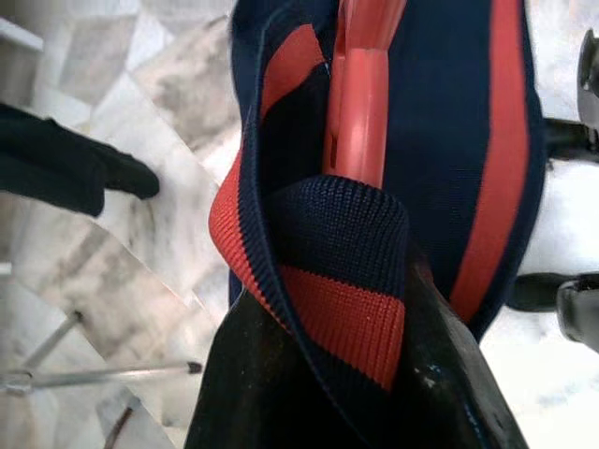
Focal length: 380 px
The depth at point (191, 189) is 37.6 inches.
Of point (181, 431) and point (580, 398), the one with the larger depth is point (181, 431).
Point (207, 284) and point (299, 227) sit about 35.6 inches from each other.
Between point (171, 299) and point (566, 413), the one lying at greater depth is point (171, 299).
As the crow flies, point (181, 431) to point (566, 413) is 32.3 inches.
